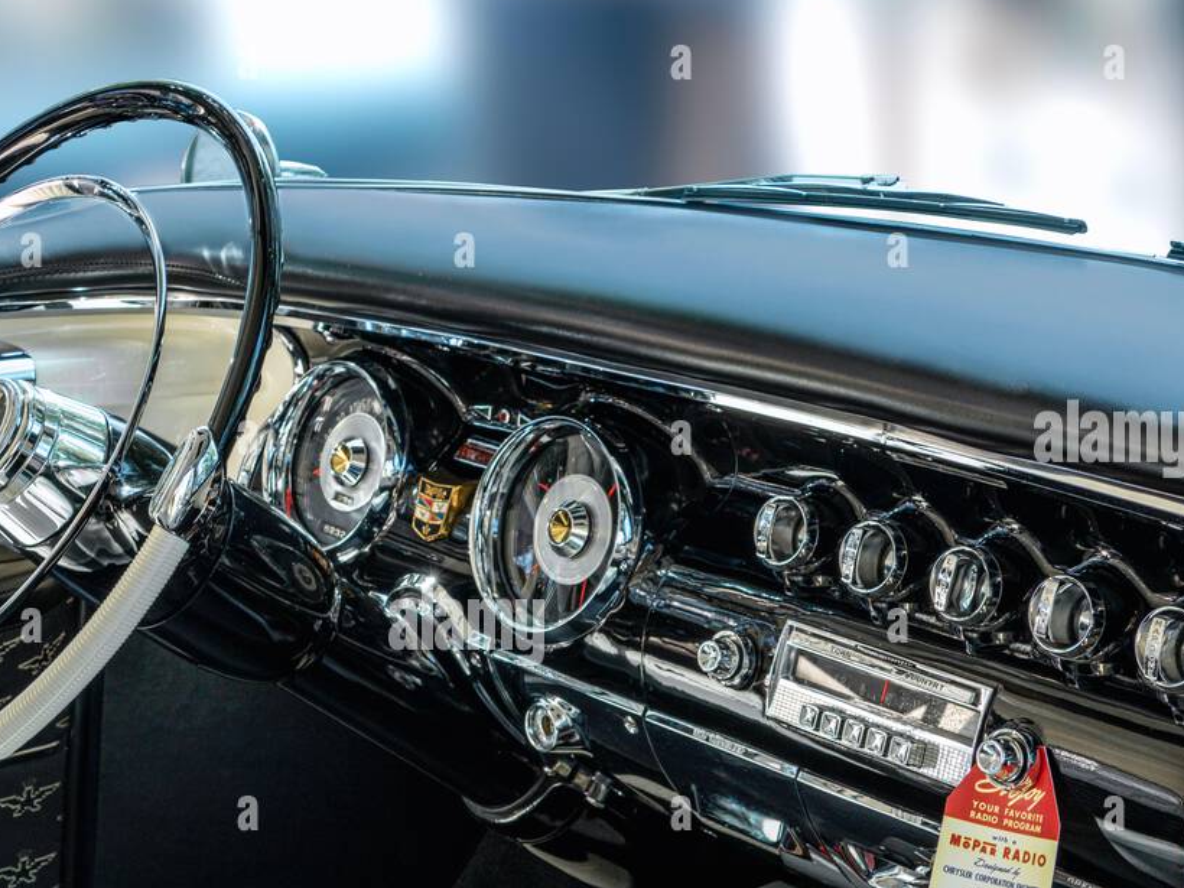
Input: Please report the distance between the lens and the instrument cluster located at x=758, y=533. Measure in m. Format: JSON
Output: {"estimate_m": 1.50}
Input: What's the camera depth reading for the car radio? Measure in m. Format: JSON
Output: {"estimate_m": 1.47}
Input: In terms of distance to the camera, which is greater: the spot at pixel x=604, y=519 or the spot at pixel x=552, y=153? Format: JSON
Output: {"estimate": "spot at pixel x=552, y=153"}
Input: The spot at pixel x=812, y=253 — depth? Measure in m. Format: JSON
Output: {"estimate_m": 1.47}
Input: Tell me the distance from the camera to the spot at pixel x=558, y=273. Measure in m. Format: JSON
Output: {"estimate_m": 1.54}
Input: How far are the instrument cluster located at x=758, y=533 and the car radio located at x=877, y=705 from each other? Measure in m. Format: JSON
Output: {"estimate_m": 0.12}
